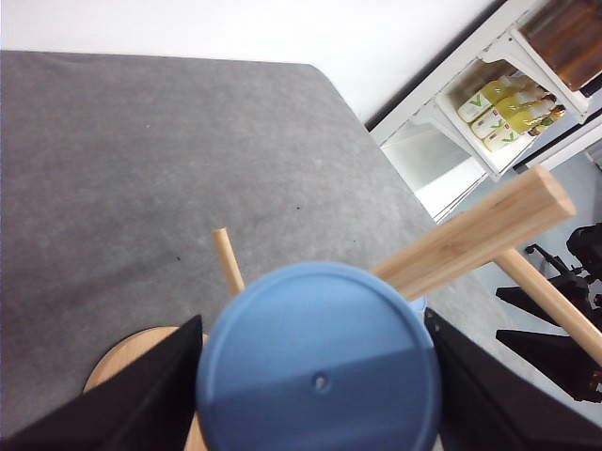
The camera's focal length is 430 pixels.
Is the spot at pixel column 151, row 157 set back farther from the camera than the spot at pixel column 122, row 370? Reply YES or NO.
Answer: YES.
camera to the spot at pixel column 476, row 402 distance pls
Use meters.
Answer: ~0.082 m.
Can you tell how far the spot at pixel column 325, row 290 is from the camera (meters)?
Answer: ~0.104 m.
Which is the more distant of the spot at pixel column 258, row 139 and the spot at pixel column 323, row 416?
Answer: The spot at pixel column 258, row 139.
